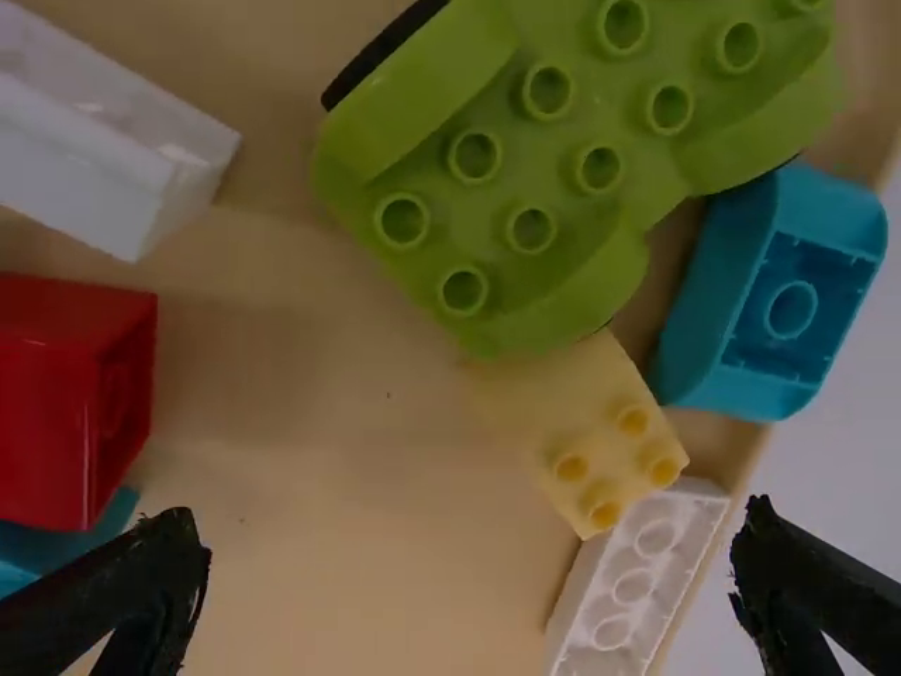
**Question:** Tool tip moves 57 millimetres along its heading. Still short of the yellow block located at [591, 448] afterwards?
**Answer:** no

**Question:** Tool tip moves 10 millimetres along its heading. Still short of the green block located at [542, 175] afterwards?
**Answer:** yes

**Question:** In this picture, the yellow block located at [591, 448] is left of the gripper or right?
**Answer:** The yellow block located at [591, 448] lies to the gripper's right.

**Question:** Could you work out how far sideways the hand must move to line up with the green block located at [542, 175]?
**Answer:** The left-right offset of the green block located at [542, 175] with respect to the end effector is 14 millimetres to the right.

**Question:** Which direction along the image's vertical axis must the gripper shift to point at the green block located at [542, 175]?
**Answer:** Pointing the TCP at the green block located at [542, 175] means moving it in the image up.

